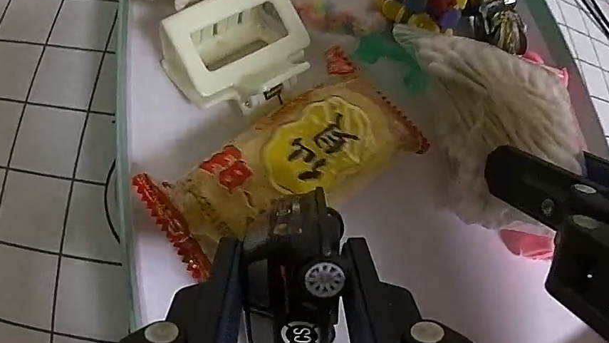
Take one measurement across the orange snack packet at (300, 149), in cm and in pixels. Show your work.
True span: about 9.5 cm
Edge pixels: (167, 237), (382, 96)
Apparent span = sqrt((382 - 167)^2 + (237 - 96)^2) = 257 px
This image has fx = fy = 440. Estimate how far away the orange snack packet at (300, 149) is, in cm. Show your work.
Depth = focal length * true span / apparent span = 440 * 9.5 / 257 = 16.3 cm
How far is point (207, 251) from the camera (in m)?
0.139
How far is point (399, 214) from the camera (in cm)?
17.6
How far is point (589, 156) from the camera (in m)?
0.143
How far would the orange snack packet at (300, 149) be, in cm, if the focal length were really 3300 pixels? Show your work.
Depth = focal length * true span / apparent span = 3300 * 9.5 / 257 = 122.0 cm
